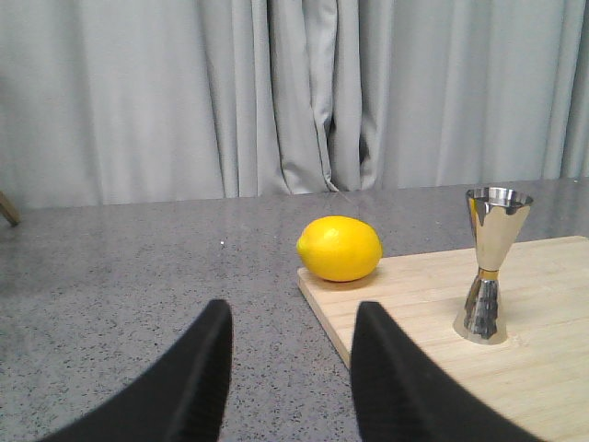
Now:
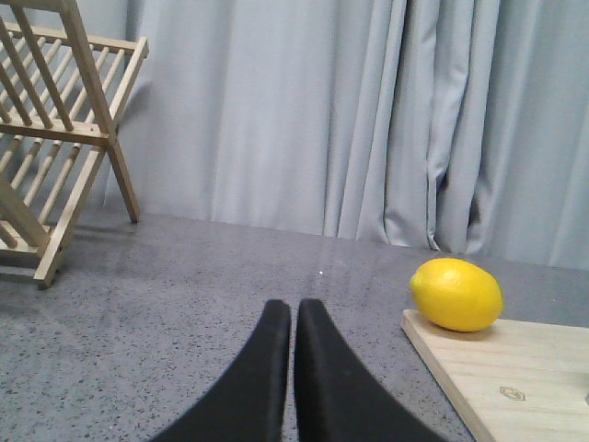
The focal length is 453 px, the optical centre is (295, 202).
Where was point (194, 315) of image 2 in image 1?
[86, 323]
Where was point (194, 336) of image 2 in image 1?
[87, 349]
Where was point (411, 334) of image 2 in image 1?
[305, 293]
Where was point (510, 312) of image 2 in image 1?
[398, 245]
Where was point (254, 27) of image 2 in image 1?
out of view
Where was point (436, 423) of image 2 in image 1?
[326, 379]
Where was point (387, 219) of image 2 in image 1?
[285, 170]
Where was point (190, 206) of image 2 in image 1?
[76, 194]
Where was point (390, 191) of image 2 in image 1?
[283, 142]
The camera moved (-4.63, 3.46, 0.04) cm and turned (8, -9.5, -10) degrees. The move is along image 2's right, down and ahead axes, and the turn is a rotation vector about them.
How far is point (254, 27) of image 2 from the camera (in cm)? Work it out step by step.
Same point in image 1: out of view, so can't triangulate
Depth: about 75.0 cm
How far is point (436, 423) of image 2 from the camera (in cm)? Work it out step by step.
Same point in image 1: (326, 379)
Lens distortion: small
With the camera's turn undone = (326, 379) rotated by (-8, 9.5, 10) degrees = (367, 471)
Parallax in x = 367 - 436 = -69 px
Pixels from centre = 367 - 295 = 72 px
Depth = (focal length * move right - pixels from centre * move ahead) / parallax = (453 * (-4.63) - 72 * 0.04) / (-69) = (-2097.39 - 2.88) / (-69) = -2100.27 / (-69) = 30.4 cm
